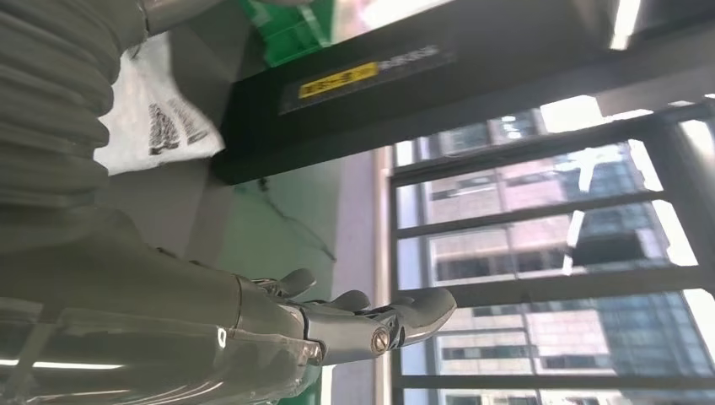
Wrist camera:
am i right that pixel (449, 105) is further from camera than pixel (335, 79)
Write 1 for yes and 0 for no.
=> 0
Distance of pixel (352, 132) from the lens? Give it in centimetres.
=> 29.2 cm
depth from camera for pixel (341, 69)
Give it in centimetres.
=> 33.1 cm
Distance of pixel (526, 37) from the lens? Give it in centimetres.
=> 25.6 cm
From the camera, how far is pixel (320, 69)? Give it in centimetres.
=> 34.4 cm
